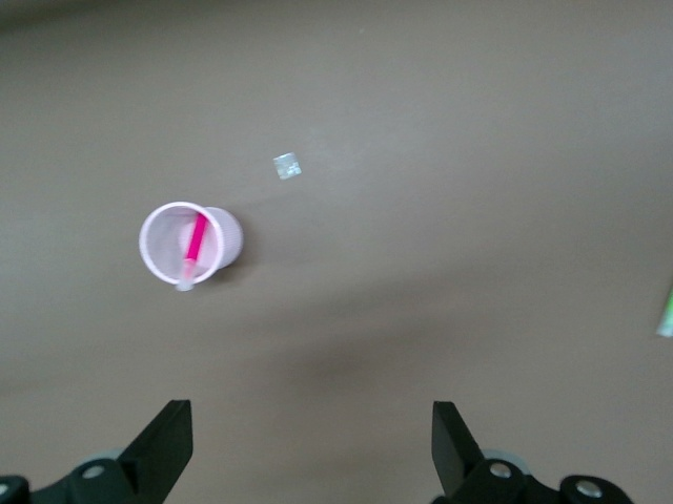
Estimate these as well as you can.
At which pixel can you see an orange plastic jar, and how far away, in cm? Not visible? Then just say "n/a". n/a
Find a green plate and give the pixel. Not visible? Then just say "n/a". n/a
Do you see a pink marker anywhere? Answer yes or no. yes
